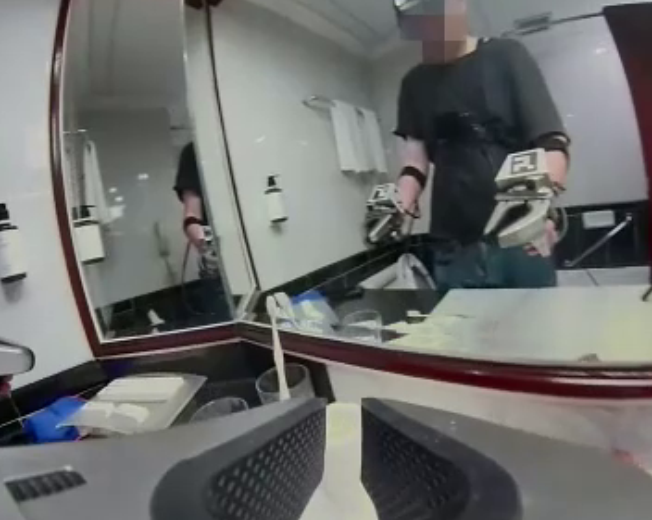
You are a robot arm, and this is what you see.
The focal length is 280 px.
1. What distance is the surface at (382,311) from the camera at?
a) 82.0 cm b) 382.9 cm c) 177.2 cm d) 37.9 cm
a)
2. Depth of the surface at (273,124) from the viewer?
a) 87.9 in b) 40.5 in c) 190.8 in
b)
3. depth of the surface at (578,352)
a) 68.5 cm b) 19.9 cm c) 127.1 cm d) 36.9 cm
d)
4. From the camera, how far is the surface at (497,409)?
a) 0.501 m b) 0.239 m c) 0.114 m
b)
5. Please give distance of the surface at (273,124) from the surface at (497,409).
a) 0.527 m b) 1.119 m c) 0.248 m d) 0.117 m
b)
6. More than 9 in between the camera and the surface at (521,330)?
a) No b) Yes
b)
